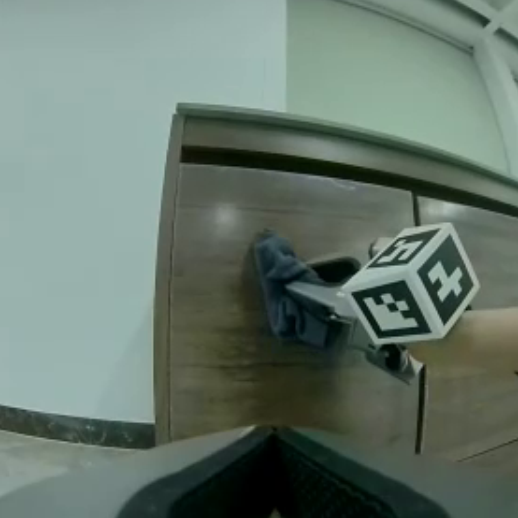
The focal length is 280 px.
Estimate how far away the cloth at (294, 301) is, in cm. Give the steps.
True size ≈ 14.5 cm
Endpoints: (274, 232), (307, 345)
Size in pixels = √((307 - 274)² + (345 - 232)²) = 118 px
Depth = focal length · true size / size in pixels = 280 · 14.5 / 118 = 34.4 cm
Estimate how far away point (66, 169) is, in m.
0.804
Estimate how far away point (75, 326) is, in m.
0.769
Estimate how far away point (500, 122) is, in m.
1.390
